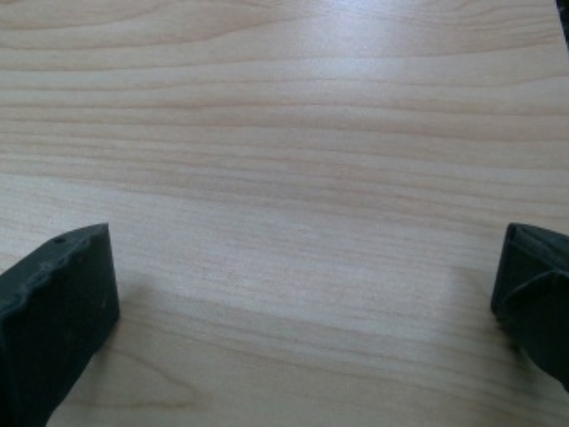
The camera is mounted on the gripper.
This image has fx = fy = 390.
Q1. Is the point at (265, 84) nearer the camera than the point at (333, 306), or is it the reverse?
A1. point at (333, 306)

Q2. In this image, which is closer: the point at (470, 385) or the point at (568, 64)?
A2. point at (470, 385)

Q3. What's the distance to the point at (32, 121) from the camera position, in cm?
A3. 11.1

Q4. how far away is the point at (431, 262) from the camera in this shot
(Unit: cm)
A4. 9.4

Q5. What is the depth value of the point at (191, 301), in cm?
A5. 8.3

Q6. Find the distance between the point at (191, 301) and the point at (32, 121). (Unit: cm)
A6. 7.7

